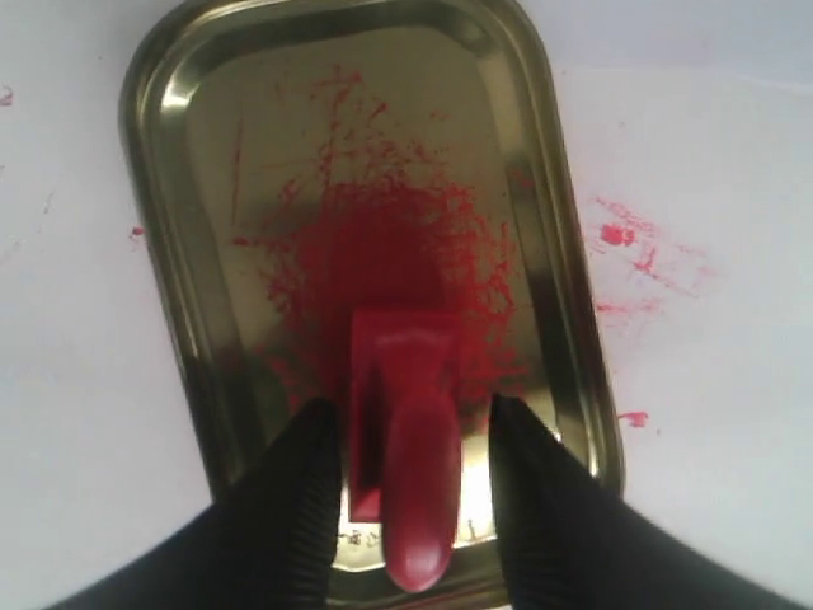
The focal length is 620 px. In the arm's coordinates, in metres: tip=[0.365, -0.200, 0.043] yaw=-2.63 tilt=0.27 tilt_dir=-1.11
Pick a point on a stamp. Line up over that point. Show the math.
Stamp: at (407, 445)
Where the gripper would land: (413, 443)
Error right in the image ≈ -0.001 m
Error up in the image ≈ 0.008 m
Image right, in the arm's axes = (cos(yaw), sin(yaw)) = (cos(-2.63), sin(-2.63)) = (-0.872, -0.490)
Image up, in the arm's axes = (-sin(yaw), cos(yaw)) = (0.490, -0.872)
Move = error right × image right + error up × image up = -0.001 × (-0.872, -0.490) + 0.008 × (0.490, -0.872) = (0.005, -0.006) m
New position = tip + move = (0.365, -0.200) + (0.005, -0.006) = (0.370, -0.206) m
Distance to move = √(0.005² + (-0.006)²) = 0.008 m
Already lined up (within 0.02 m)? 0.008 < 0.02, so yes
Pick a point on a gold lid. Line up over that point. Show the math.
Gold lid: at (273, 102)
Where the gripper would land: (413, 443)
Error right in the image ≈ -0.029 m
Error up in the image ≈ 0.068 m
Image right, in the arm's axes = (cos(yaw), sin(yaw)) = (cos(-2.63), sin(-2.63)) = (-0.872, -0.490)
Image up, in the arm's axes = (-sin(yaw), cos(yaw)) = (0.490, -0.872)
Move = error right × image right + error up × image up = -0.029 × (-0.872, -0.490) + 0.068 × (0.490, -0.872) = (0.059, -0.045) m
New position = tip + move = (0.365, -0.200) + (0.059, -0.045) = (0.424, -0.245) m
Distance to move = √(0.059² + (-0.045)²) = 0.074 m
Already lined up (within 0.02 m)? 0.074 ≥ 0.02, so no
